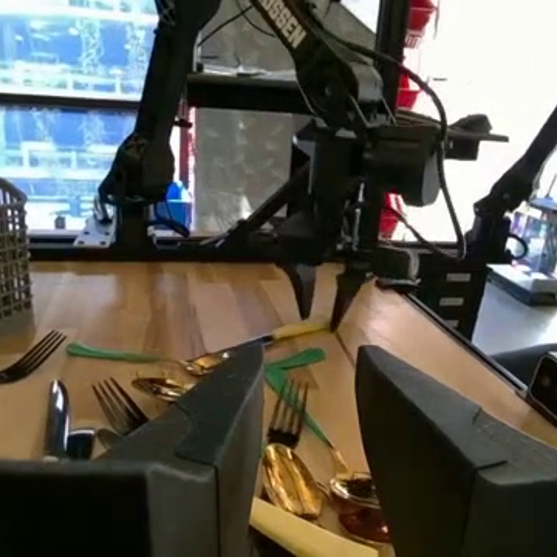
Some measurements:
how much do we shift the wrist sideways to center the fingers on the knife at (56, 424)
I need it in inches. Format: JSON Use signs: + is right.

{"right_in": -6.7}

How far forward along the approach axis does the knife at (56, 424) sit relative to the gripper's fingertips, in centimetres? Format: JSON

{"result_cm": 22.1}

